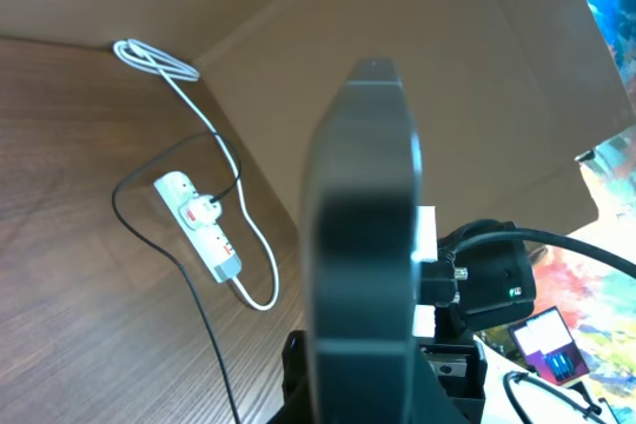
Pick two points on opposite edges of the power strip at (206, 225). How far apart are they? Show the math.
True size ≈ 20.1 cm
Opposite edges: (171, 172), (237, 272)
Size in pixels = √((237 − 171)² + (272 − 172)²) = 120 px
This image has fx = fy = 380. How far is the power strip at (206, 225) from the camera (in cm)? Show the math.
Distance from the camera = focal length × true size / size in pixels = 380 × 20.1 / 120 = 63.7 cm
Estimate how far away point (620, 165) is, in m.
2.053
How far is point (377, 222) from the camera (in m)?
0.053
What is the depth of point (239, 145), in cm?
89.8
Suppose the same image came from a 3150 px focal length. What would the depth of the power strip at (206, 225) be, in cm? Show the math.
Distance from the camera = focal length × true size / size in pixels = 3150 × 20.1 / 120 = 527.6 cm
